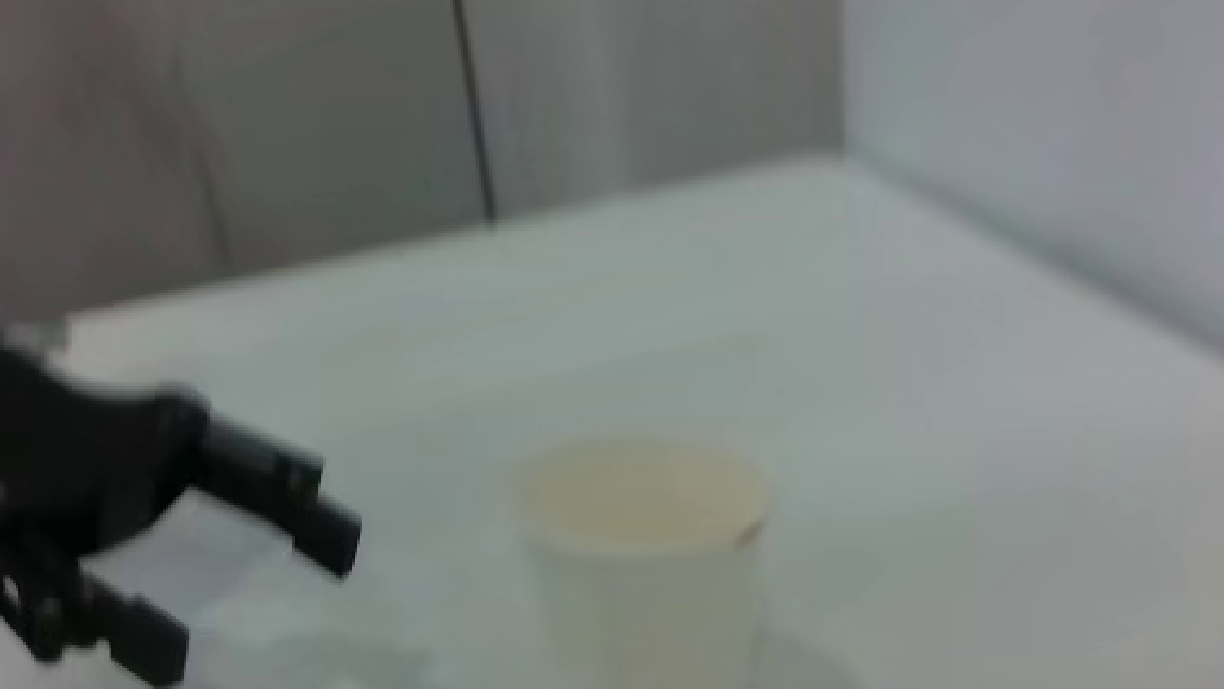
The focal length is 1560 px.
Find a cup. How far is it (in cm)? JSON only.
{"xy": [687, 622], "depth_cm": 42.7}
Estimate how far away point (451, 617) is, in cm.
54.3
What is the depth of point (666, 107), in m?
1.231
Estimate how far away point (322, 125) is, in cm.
152.2
